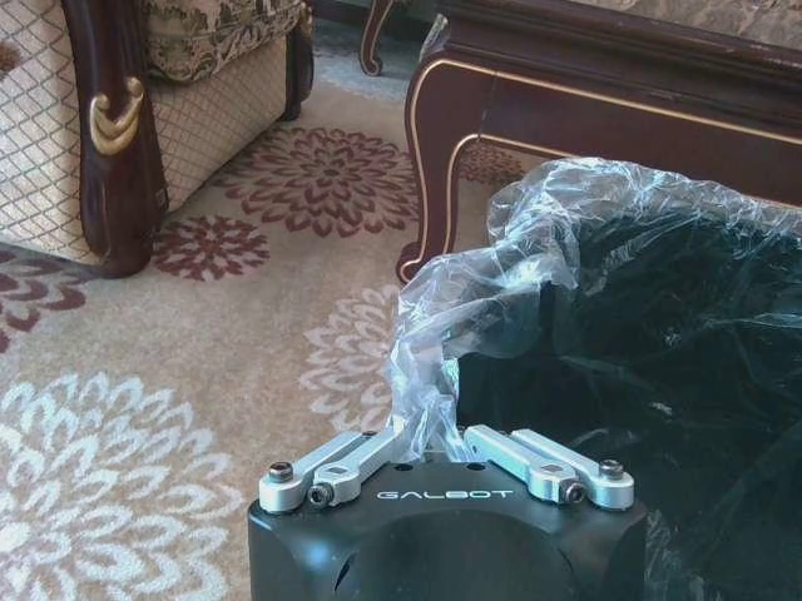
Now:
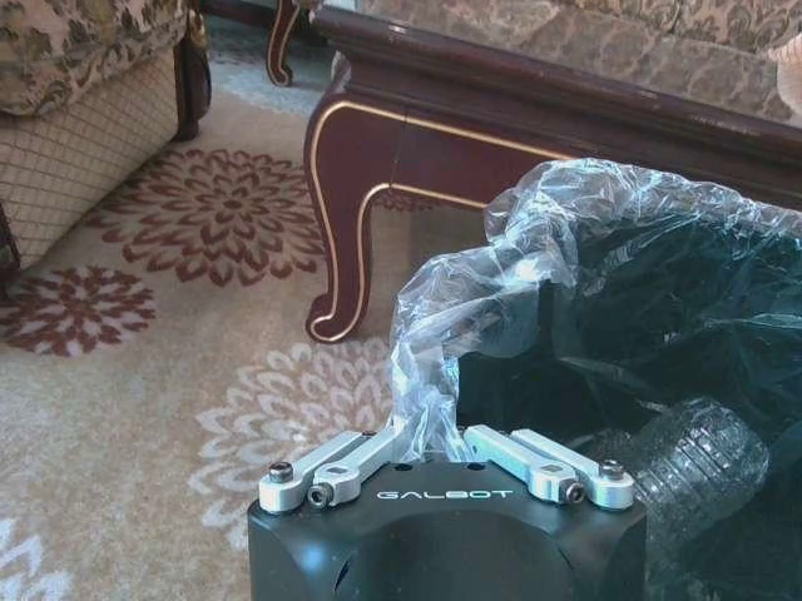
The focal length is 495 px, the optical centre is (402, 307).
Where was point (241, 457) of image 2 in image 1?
[341, 366]
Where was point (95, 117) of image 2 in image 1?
[227, 89]
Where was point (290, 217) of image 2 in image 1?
[380, 184]
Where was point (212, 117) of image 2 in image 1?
[312, 100]
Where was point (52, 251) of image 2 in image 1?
[188, 202]
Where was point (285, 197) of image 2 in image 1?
[376, 168]
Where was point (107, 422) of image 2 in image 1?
[234, 331]
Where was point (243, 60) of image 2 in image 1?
[338, 54]
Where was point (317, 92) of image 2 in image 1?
[404, 79]
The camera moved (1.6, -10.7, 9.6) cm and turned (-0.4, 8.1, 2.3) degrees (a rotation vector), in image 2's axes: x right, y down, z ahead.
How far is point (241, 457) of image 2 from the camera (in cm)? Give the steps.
Same point in image 1: (341, 366)
Lens distortion: small
With the camera's turn undone = (341, 366) rotated by (0.4, -8.1, -2.3) degrees = (271, 368)
Disparity in y = 368 − 457 = -89 px
Pixels from centre = 368 − 307 = 61 px
Depth = (focal length × move down − pixels from centre × move ahead) / disparity = (495 × (-10.7) − 61 × 9.6) / (-89) = (-5296.5 − 585.6) / (-89) = -5882.1 / (-89) = 66.1 cm
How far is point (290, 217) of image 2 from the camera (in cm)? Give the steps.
Same point in image 1: (380, 184)
Lens distortion: small
With the camera's turn undone = (380, 184) rotated by (0.4, -8.1, -2.3) degrees = (304, 181)
Disparity in y = 181 − 217 = -36 px
Pixels from centre = 181 − 307 = -126 px
Depth = (focal length × move down − pixels from centre × move ahead) / disparity = (495 × (-10.7) − (-126) × 9.6) / (-36) = (-5296.5 − (-1209.6)) / (-36) = -4086.9 / (-36) = 113.5 cm
